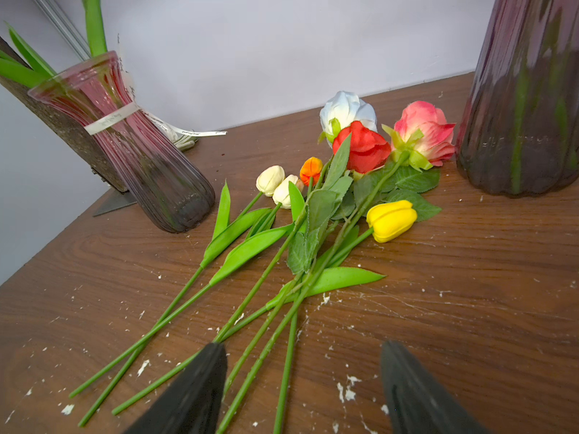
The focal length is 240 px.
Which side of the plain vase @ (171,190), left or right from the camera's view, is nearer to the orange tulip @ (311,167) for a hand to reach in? Right
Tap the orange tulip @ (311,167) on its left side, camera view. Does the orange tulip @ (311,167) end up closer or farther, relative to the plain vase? Farther
